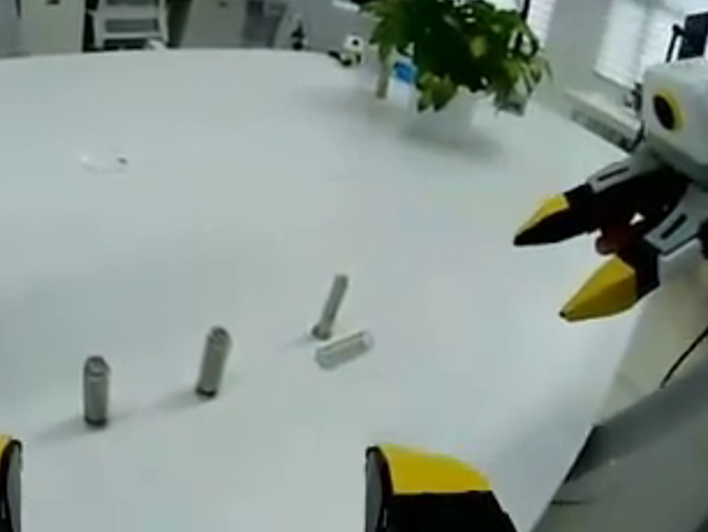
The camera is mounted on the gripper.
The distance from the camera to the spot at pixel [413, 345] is 43 centimetres.
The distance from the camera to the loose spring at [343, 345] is 40 centimetres.
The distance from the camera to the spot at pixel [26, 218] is 40 centimetres.
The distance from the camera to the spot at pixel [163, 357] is 33 centimetres.
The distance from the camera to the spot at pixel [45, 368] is 28 centimetres.
